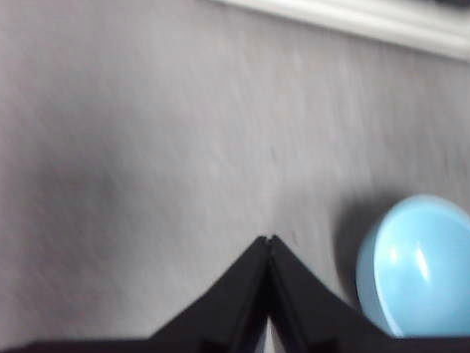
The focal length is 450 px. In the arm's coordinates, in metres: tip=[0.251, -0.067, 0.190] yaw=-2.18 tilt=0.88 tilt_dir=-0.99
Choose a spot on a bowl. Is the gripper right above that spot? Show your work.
Bowl: pixel (431, 268)
Spot straight below the gripper: (149, 319)
Offset right in the image ≈ 0.227 m
Offset up in the image ≈ 0.046 m
Image right, in the arm's axes = (cos(yaw), sin(yaw)) = (cos(-2.18), sin(-2.18)) = (-0.572, -0.820)
Image up, in the arm's axes = (-sin(yaw), cos(yaw)) = (0.820, -0.572)
Move = offset right × image right + offset up × image up = 0.227 × (-0.572, -0.820) + 0.046 × (0.820, -0.572) = (-0.092, -0.212) m
Goal = tip + move = (0.251, -0.067) + (-0.092, -0.212) = (0.159, -0.279) m
Distance to move = √((-0.092)² + (-0.212)²) = 0.231 m
Lined up (within 0.02 m)? 0.231 ≥ 0.02, so no
